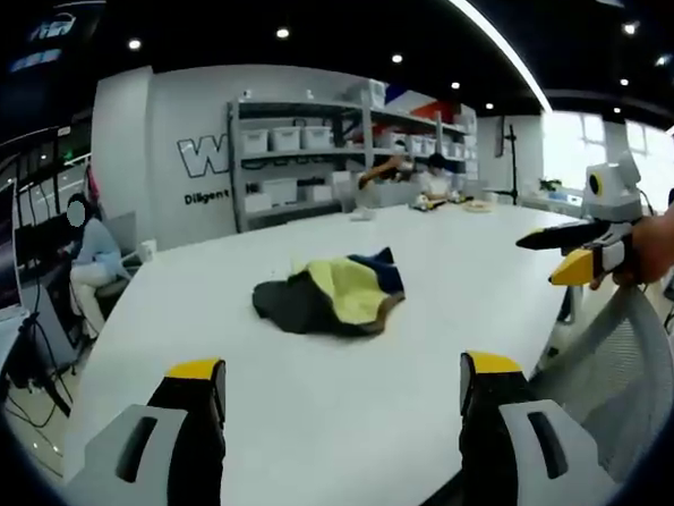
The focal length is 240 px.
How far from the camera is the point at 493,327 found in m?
0.328

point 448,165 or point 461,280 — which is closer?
point 461,280

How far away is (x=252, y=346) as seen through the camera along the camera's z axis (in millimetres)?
344

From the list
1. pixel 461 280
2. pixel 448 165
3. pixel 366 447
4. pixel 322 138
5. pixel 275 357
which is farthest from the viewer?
pixel 448 165

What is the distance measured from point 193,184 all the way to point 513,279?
2.840m

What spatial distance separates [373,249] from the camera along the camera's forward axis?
76.0 cm

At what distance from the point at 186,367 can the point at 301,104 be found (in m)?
2.691

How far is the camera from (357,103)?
2.482m

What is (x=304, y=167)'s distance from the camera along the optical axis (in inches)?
116.10

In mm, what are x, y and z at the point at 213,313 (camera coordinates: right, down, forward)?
(-251, 124, 434)

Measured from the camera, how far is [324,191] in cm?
258.0

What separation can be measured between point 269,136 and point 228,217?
40.78 inches

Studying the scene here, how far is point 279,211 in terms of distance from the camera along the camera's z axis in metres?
2.313

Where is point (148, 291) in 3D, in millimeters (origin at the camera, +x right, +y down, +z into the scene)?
(-540, 112, 530)

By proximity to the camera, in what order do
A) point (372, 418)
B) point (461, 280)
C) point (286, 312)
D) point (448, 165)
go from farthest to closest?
point (448, 165) > point (461, 280) > point (286, 312) > point (372, 418)

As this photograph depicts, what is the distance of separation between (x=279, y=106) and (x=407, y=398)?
2631 millimetres

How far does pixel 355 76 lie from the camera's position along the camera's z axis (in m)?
3.020

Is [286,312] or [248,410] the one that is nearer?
[248,410]

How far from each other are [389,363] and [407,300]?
177mm

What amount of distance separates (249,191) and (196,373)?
9.395ft

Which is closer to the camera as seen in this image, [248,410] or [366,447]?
[366,447]

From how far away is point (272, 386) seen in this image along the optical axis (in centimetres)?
26.8

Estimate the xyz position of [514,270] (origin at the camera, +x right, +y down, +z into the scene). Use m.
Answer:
(0.469, 0.049, 0.508)
